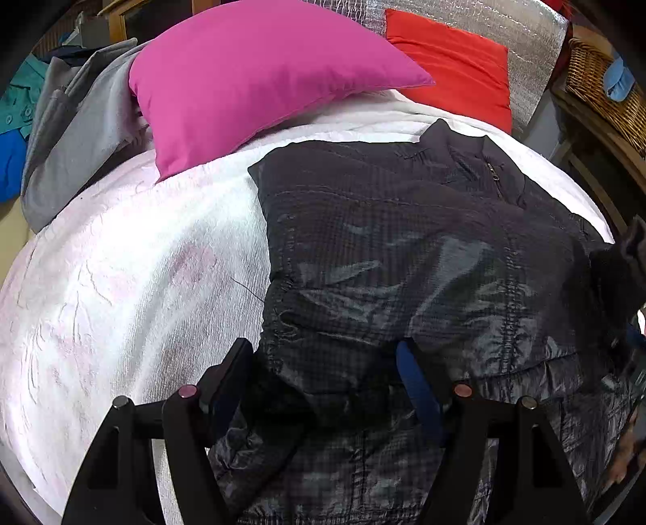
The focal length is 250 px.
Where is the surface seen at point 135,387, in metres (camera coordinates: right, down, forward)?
(-0.124, 0.072, 0.114)

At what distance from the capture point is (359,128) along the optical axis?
29.6 cm

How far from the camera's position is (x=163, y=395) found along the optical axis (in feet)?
0.380

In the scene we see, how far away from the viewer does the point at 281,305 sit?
12.0 cm

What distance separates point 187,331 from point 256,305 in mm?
51

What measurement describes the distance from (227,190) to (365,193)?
13.5cm

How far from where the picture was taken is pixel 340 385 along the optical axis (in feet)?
0.357

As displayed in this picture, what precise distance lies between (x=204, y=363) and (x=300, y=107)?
0.279 meters

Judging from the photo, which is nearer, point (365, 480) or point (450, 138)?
point (365, 480)

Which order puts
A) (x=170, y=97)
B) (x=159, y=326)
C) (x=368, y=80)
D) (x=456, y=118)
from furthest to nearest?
1. (x=456, y=118)
2. (x=368, y=80)
3. (x=170, y=97)
4. (x=159, y=326)

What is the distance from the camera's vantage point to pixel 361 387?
111mm

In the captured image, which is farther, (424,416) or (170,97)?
(170,97)

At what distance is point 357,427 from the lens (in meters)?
0.109

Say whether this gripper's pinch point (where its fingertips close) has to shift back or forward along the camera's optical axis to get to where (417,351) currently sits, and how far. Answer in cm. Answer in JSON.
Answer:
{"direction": "back", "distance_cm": 3.6}

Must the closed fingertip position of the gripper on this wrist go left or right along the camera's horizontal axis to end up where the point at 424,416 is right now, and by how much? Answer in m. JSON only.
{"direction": "right", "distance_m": 0.036}

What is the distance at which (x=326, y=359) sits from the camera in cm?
11.2

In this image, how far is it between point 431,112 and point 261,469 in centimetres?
54.5

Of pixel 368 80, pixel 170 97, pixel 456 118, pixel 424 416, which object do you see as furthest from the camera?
pixel 456 118

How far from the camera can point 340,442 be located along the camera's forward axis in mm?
106

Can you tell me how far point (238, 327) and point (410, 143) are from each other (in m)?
0.281

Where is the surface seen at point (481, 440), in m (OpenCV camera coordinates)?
(0.044, 0.045, 0.047)

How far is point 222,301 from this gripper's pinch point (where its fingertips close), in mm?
74

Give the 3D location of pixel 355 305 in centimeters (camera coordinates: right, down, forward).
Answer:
(1.5, 1.4, 11.8)

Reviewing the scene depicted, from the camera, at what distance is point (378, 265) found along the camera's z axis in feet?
0.399

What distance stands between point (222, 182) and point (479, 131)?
1.570 ft

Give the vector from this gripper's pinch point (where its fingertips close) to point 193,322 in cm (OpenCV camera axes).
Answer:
(-8.5, -0.5, 1.4)

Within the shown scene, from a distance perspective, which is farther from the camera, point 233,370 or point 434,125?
point 434,125
